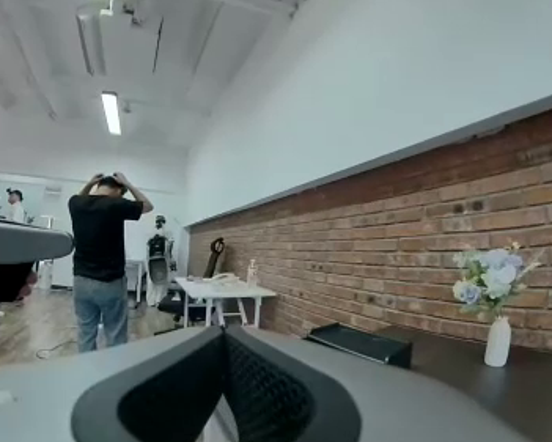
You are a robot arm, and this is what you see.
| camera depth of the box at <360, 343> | 56 centimetres. |
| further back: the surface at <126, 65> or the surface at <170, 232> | The surface at <170, 232>. |
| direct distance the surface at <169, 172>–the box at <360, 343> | 434 centimetres. |
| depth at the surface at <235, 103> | 237 centimetres. |
